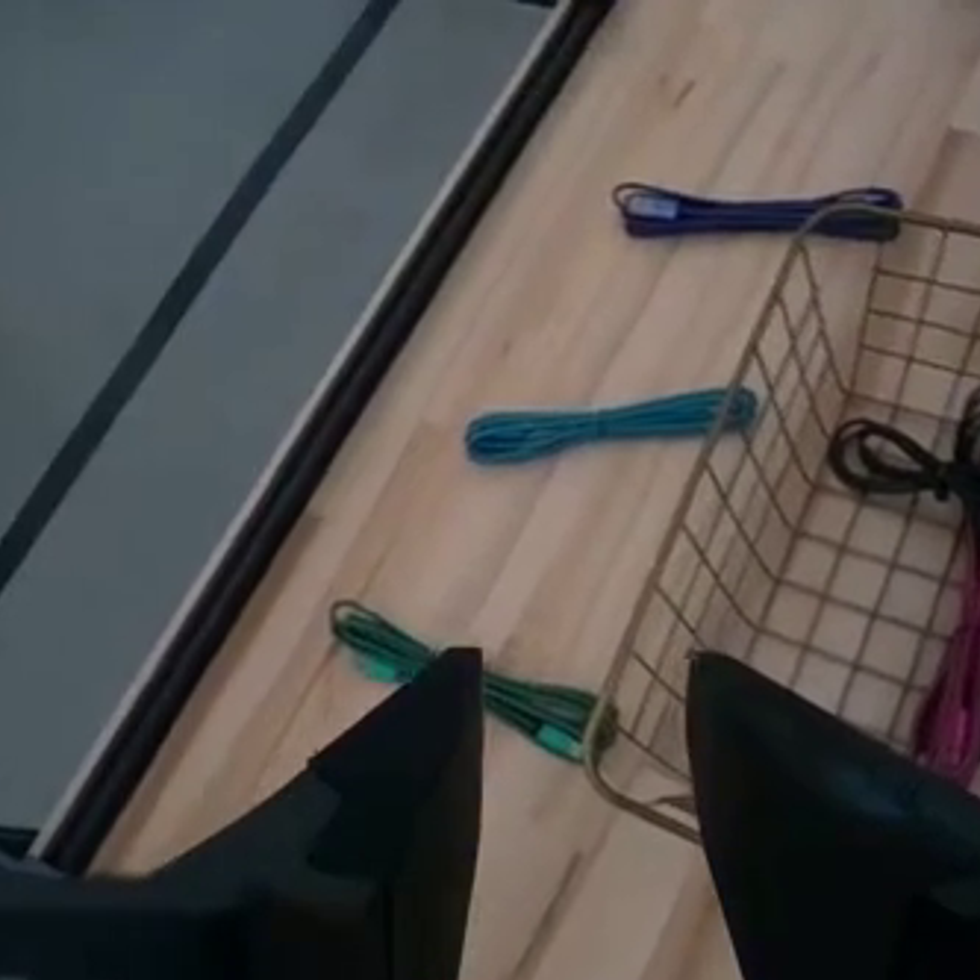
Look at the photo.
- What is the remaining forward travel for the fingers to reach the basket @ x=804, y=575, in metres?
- 0.36 metres.
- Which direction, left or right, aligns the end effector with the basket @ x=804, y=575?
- Right.
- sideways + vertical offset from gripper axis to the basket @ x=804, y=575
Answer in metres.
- 0.14 metres right and 0.13 metres down.
